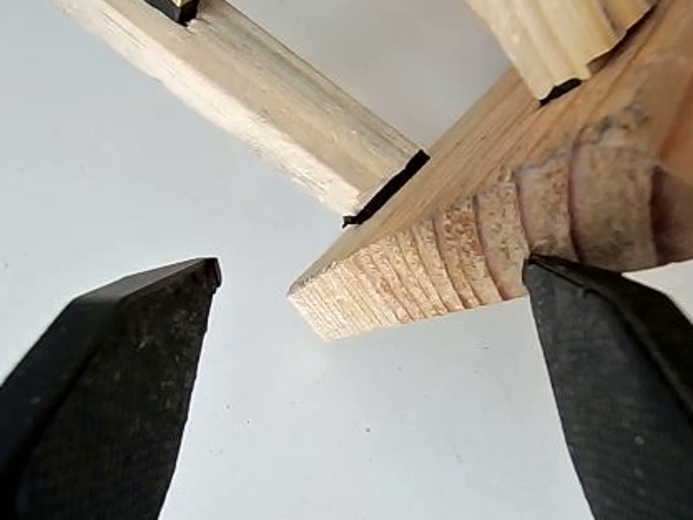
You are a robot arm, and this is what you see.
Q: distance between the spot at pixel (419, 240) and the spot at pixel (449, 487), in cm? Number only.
9.5

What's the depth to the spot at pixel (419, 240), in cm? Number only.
11.9

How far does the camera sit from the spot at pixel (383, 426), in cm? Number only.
17.9

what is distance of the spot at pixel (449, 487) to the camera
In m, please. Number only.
0.169

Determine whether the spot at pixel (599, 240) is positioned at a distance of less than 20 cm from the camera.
yep

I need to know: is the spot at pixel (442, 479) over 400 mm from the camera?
nope

